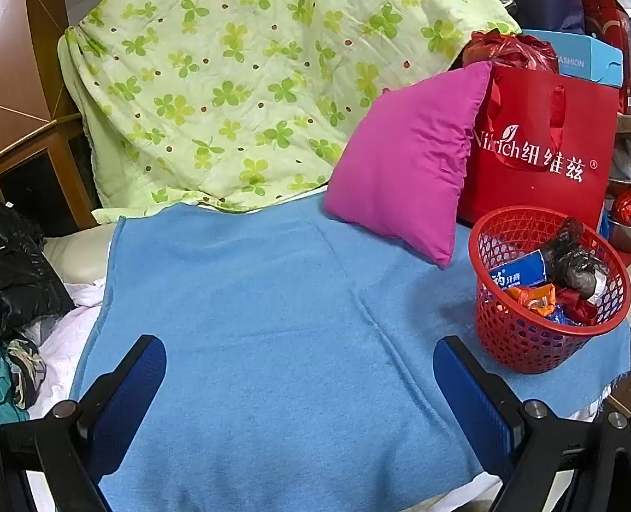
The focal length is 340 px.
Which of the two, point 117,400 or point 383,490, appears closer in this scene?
point 117,400

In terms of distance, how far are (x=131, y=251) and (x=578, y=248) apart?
35.31 inches

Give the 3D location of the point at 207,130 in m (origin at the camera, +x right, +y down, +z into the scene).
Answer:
(-0.360, -0.422, 1.030)

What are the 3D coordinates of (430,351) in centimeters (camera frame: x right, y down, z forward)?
(15.6, 12.9, 42.5)

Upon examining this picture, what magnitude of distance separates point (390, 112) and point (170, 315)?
605 mm

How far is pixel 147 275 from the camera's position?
0.71 meters

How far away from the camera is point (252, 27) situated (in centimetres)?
95.0

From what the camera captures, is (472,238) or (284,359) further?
(284,359)

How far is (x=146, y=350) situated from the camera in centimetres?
9.9

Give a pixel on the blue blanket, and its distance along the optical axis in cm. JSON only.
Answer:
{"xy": [271, 307], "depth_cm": 56.1}

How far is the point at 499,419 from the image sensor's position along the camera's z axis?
0.227 ft

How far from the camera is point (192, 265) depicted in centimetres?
72.1

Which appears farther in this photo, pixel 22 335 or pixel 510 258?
pixel 22 335

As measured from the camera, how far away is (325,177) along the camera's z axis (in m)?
1.07

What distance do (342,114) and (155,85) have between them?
65.1 cm

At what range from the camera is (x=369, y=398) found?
0.38 meters

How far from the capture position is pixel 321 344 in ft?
1.55

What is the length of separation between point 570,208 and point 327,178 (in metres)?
0.76

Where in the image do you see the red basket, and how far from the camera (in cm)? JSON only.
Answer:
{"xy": [517, 351], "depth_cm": 34.0}
